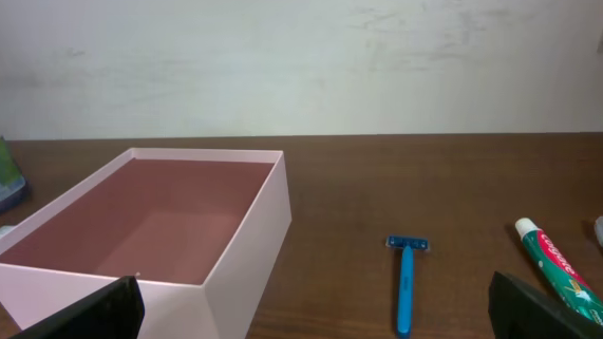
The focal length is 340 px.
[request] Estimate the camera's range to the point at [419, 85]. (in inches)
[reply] 22.0
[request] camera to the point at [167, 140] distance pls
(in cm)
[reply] 68.0
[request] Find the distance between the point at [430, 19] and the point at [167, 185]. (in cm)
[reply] 44.5
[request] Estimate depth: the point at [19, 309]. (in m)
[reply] 0.293
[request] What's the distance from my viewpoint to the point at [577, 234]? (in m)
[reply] 0.348
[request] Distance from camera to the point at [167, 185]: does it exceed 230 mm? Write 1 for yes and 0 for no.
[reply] 1
